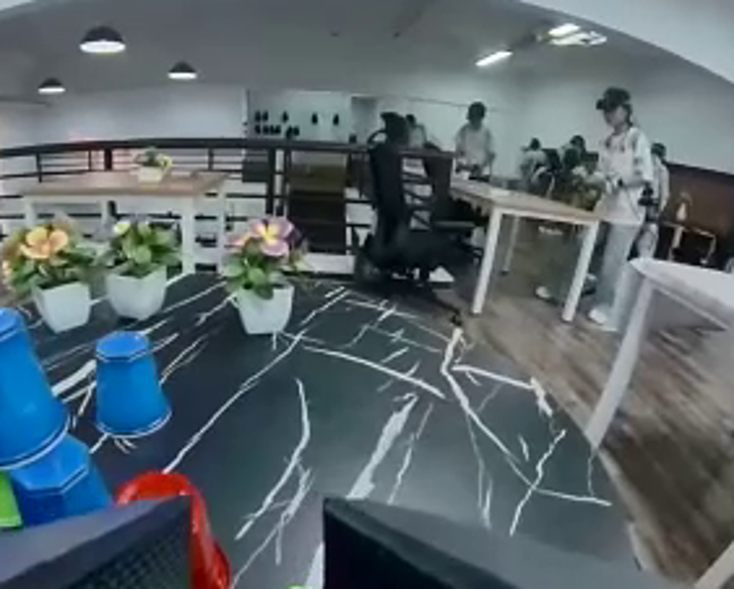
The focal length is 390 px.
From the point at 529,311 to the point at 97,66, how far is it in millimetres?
4816

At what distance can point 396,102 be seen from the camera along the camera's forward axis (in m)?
4.339

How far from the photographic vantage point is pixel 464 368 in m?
0.501

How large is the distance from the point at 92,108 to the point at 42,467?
4.922 meters

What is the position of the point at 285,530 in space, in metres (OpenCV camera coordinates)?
(-0.051, 0.166, 0.247)

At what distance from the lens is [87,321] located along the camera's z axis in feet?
1.484

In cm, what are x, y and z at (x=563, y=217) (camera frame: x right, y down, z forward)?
(126.0, -48.0, 249.3)

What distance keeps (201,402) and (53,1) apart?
320.8 centimetres

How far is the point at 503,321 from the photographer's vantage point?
8.494 feet

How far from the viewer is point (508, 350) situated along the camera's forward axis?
222.1cm

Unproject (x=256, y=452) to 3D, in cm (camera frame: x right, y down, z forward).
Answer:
(-9.0, 13.5, 31.1)

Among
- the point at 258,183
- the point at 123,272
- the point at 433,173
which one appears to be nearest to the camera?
the point at 123,272

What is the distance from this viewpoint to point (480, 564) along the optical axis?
7.1cm

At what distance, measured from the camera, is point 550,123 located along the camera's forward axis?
4.812m

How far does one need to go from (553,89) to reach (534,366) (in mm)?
4098

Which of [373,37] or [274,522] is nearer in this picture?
[274,522]

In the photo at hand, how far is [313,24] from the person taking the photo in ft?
12.069

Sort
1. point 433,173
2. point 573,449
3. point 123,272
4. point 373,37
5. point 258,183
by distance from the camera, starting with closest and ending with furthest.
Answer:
point 573,449, point 123,272, point 433,173, point 258,183, point 373,37

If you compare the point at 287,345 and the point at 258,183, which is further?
the point at 258,183

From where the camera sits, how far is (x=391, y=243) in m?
2.175

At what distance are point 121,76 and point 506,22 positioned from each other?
4.388 metres

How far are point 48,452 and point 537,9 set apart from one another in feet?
11.396

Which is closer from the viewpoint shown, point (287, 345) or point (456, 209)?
point (287, 345)
